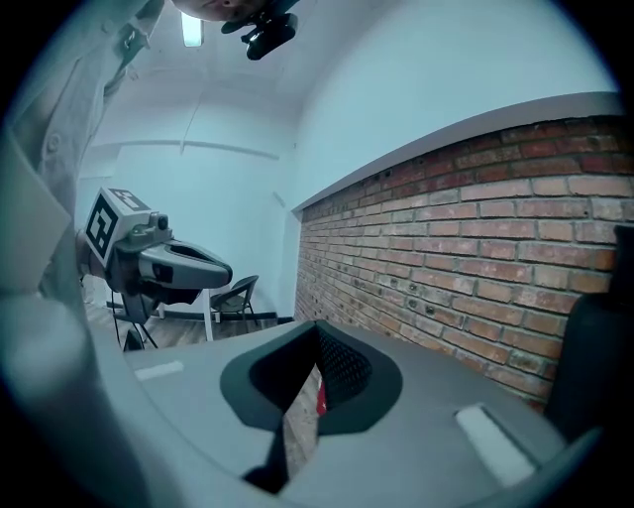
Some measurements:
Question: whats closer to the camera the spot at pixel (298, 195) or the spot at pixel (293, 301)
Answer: The spot at pixel (298, 195) is in front.

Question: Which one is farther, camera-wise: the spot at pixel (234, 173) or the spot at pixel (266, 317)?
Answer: The spot at pixel (266, 317), by depth.

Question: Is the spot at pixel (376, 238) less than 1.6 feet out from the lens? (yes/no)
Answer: No.

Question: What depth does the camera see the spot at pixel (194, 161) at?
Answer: 4.3 feet or so.

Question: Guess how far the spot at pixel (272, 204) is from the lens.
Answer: It's about 5.6 feet away.

